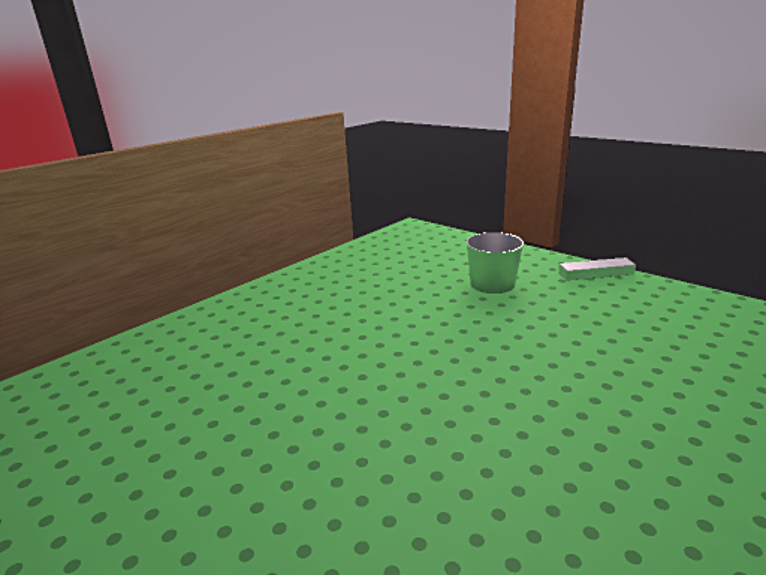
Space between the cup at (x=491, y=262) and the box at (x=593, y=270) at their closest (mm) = 75
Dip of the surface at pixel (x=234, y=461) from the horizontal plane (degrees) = 0
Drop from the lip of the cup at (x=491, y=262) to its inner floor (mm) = 65
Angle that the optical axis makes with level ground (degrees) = 26
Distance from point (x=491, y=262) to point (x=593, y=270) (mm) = 173
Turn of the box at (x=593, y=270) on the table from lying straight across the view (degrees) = 6
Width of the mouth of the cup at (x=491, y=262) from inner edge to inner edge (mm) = 80
